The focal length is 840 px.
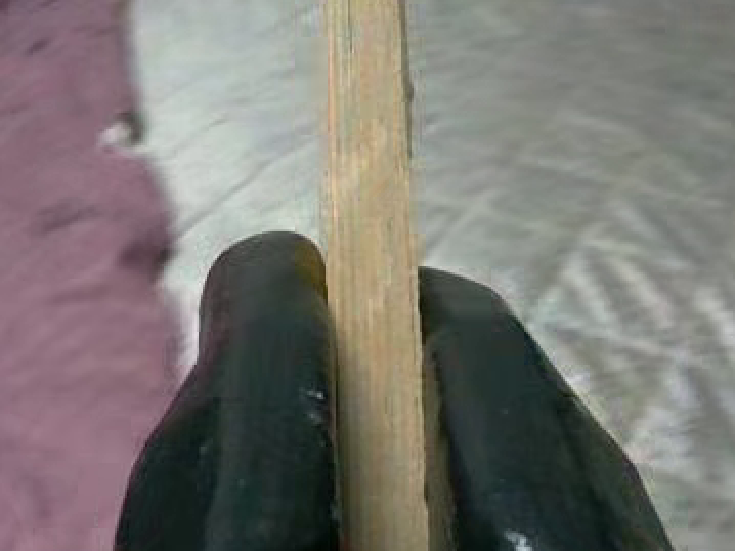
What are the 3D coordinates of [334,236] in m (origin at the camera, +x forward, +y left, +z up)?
(0.085, 0.004, 0.004)

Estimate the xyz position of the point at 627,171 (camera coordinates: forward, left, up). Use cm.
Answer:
(75.5, -22.8, 9.3)

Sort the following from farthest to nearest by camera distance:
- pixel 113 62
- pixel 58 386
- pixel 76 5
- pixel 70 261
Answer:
pixel 76 5
pixel 113 62
pixel 70 261
pixel 58 386

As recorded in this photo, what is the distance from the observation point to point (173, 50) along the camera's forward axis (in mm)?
968

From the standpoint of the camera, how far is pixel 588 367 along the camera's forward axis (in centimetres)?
57.2

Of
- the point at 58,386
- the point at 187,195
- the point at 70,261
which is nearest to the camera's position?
the point at 58,386

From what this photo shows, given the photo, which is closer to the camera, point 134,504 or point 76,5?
point 134,504

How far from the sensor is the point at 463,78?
896mm

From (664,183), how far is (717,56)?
0.904 feet

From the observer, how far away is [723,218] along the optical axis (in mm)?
700

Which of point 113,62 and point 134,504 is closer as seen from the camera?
point 134,504

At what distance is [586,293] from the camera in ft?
2.063

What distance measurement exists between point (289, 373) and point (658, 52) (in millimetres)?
959

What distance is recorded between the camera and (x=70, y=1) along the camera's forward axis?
1011mm

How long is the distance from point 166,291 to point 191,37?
475 mm

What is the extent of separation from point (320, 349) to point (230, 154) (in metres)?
0.734

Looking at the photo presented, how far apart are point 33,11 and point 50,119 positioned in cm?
27.4

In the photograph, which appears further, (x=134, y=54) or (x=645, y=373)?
(x=134, y=54)

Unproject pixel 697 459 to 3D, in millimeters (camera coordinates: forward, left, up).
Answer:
(515, -193, -108)

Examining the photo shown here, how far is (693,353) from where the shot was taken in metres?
0.582

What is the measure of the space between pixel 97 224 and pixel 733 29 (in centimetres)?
75.3

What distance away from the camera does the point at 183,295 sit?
63.1 cm

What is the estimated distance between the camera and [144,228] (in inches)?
25.82
